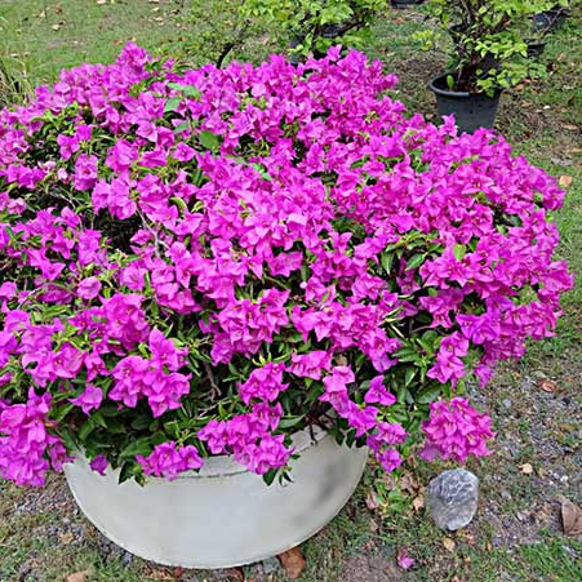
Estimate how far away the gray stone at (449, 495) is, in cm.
229.7
